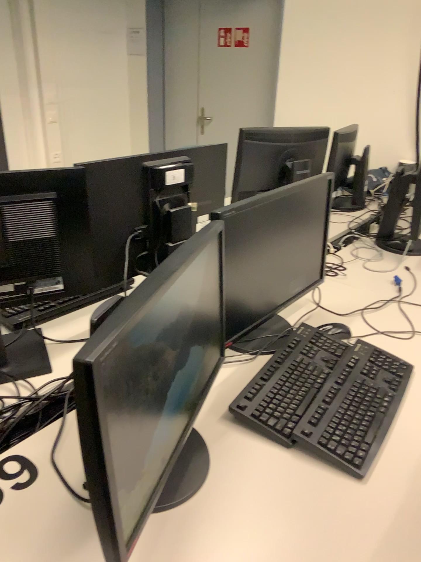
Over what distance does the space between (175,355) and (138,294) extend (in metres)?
0.21

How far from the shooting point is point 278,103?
347cm

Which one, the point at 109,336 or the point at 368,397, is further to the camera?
the point at 368,397

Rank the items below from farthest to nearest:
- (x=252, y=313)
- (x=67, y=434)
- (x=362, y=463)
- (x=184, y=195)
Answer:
(x=184, y=195) > (x=252, y=313) > (x=67, y=434) > (x=362, y=463)

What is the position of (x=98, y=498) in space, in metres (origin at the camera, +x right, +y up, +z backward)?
(-0.15, -0.29, -0.61)

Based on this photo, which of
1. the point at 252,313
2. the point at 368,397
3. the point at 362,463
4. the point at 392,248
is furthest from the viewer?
the point at 392,248

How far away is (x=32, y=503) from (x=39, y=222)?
642 mm

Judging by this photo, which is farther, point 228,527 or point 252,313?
point 252,313

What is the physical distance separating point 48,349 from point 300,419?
71 centimetres

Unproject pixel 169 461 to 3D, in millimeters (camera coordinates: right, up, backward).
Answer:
(-73, -335, -839)

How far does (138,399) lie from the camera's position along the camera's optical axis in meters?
0.69

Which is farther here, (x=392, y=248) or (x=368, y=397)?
(x=392, y=248)

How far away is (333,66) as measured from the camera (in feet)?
10.3

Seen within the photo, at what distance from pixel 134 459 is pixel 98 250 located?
0.75 meters

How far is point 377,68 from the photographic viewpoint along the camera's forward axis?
2959mm

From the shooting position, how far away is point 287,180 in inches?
92.1

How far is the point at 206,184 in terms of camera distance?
156cm

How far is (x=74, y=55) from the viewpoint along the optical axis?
390cm

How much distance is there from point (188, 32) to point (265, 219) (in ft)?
11.2

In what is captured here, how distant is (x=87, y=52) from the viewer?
13.1 feet

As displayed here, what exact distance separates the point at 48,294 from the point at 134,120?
3583 mm

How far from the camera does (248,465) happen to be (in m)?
0.95

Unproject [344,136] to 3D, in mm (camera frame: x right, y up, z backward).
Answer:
(718, 739, -2484)
